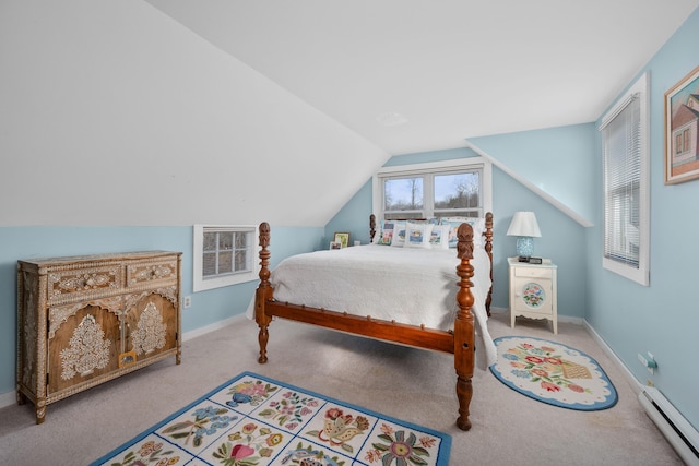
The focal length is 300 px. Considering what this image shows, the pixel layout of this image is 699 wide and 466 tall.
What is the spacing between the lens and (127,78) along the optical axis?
180 cm

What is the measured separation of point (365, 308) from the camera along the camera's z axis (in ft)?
7.39

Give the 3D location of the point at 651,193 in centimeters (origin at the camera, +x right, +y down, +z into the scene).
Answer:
(200, -26, 200)

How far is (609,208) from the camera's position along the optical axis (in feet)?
9.21

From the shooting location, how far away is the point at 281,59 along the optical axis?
6.98 ft

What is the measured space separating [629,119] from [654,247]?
1.09 m

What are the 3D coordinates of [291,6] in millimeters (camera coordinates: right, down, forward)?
(-309, -1201, 1597)

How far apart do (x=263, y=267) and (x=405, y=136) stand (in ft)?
8.03

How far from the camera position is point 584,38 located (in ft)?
6.17

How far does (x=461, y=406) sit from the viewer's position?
5.75ft

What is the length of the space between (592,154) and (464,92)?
1.89 m

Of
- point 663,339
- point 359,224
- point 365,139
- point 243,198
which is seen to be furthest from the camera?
point 359,224

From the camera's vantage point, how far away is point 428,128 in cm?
350

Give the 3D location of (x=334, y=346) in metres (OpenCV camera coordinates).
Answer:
(-0.14, 1.08, 2.88)

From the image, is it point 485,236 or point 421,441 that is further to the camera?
point 485,236

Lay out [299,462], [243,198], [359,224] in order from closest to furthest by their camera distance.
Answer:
[299,462], [243,198], [359,224]

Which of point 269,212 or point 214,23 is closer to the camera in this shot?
point 214,23

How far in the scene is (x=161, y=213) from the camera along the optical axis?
2727 mm

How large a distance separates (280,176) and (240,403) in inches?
90.4

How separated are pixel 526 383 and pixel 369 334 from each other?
121 centimetres

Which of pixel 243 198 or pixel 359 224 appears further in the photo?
pixel 359 224

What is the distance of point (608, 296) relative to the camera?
277 centimetres

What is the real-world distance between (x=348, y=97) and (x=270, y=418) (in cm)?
256
